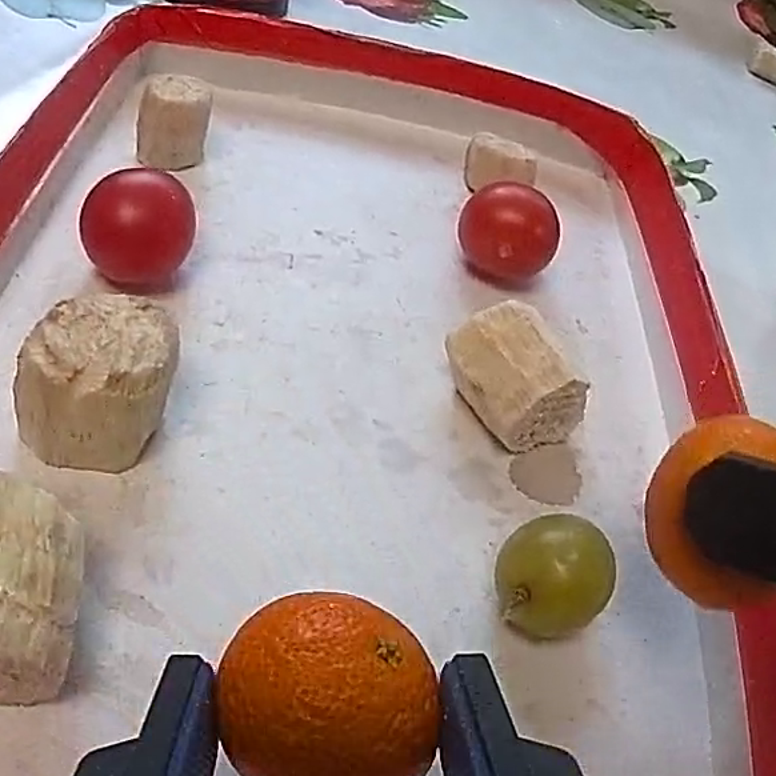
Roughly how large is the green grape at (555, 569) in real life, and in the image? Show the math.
Real size ≈ 2.6 cm
Endpoints: (555, 514), (555, 638)
Size in the image = 638 − 514 = 124 px
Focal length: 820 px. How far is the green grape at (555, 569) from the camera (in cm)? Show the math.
Depth = focal length × real size ÷ size in the image = 820 × 2.6 ÷ 124 = 17.2 cm
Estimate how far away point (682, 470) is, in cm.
13.6
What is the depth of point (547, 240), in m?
0.235
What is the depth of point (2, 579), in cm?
13.2
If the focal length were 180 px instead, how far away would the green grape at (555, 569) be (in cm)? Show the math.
Depth = focal length × real size ÷ size in the image = 180 × 2.6 ÷ 124 = 3.8 cm
